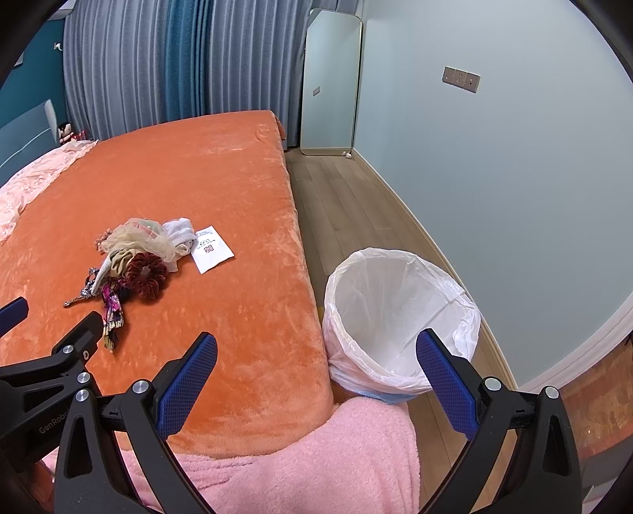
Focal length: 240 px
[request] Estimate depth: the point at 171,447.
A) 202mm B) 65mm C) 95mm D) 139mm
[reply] A
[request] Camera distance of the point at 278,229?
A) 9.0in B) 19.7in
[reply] B
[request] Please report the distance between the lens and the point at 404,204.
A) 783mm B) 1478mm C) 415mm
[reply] B
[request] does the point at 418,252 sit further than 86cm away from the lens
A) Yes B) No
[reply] A
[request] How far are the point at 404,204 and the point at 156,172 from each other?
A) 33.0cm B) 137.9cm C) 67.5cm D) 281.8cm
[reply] B
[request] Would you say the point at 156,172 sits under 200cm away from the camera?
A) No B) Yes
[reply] B
